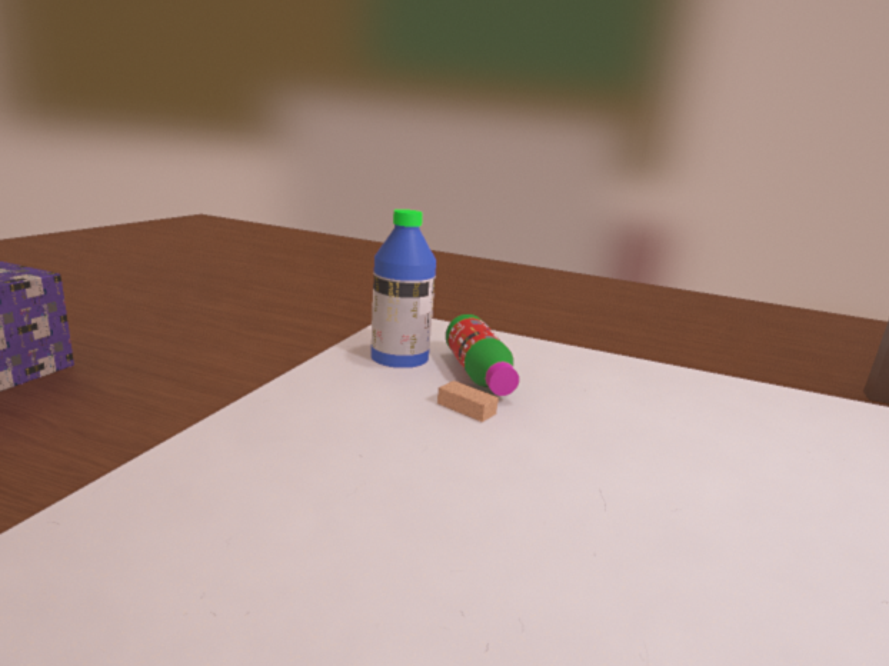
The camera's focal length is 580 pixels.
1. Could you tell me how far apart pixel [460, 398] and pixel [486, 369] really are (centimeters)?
5
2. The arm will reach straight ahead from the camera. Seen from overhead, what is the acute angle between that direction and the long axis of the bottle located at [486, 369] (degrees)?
16
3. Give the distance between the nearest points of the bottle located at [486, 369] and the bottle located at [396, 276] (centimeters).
2
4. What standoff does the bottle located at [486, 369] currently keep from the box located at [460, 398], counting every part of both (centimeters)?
1
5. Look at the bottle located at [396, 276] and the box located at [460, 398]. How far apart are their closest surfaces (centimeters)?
8
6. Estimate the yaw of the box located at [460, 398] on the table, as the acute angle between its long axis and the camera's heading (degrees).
54
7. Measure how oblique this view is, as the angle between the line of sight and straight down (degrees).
71
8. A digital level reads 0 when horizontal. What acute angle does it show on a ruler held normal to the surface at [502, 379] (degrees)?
0
